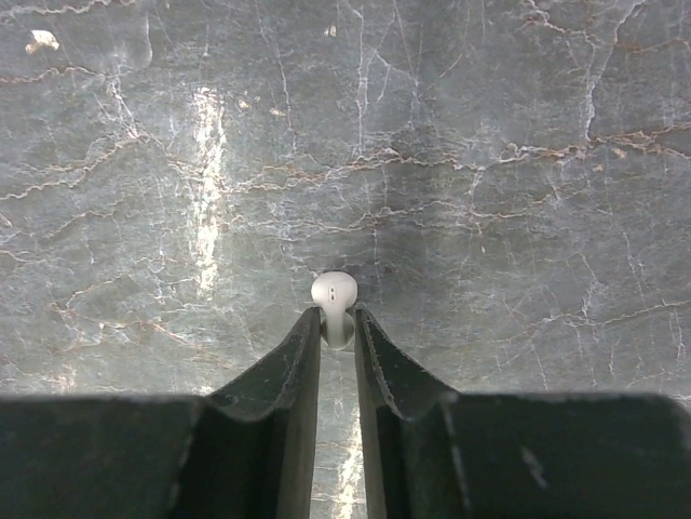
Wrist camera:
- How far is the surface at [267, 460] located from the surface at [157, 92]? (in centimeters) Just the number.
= 12.4
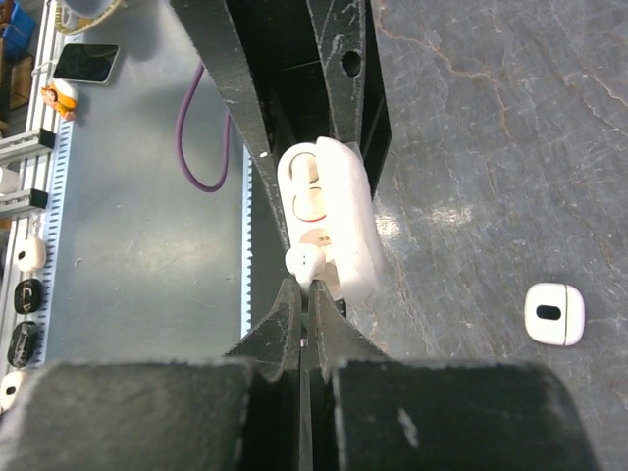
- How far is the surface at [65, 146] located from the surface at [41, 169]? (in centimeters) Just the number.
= 6.1
